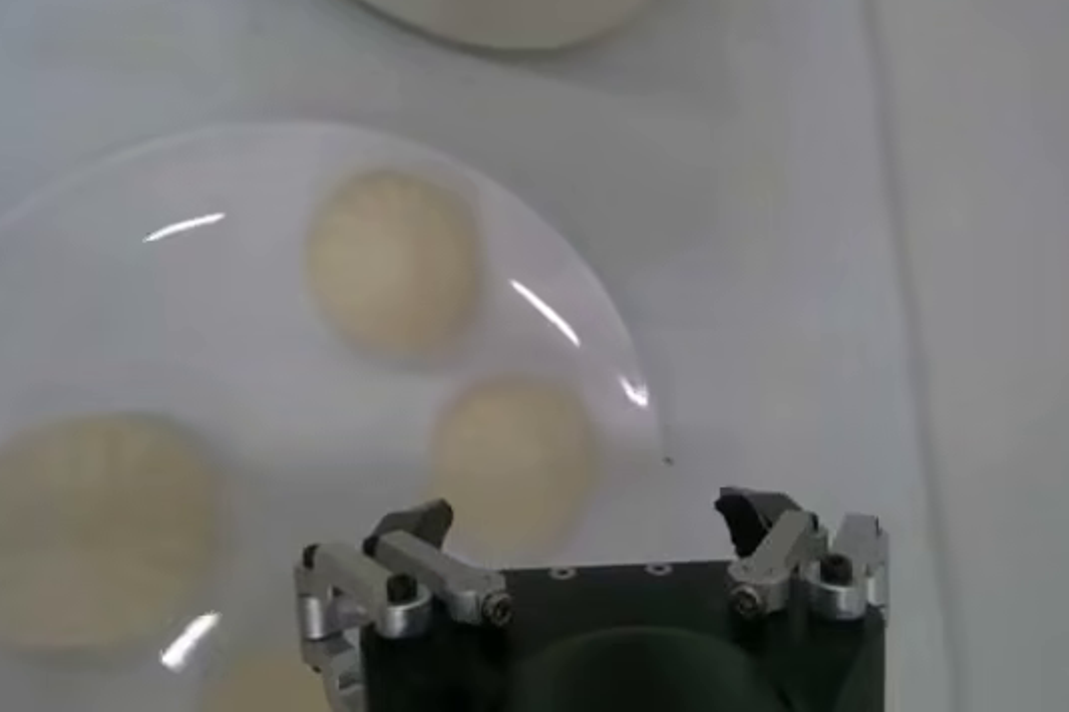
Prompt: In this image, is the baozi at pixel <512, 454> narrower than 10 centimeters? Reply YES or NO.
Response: YES

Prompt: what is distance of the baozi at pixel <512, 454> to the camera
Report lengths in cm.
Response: 33.1 centimeters from the camera.

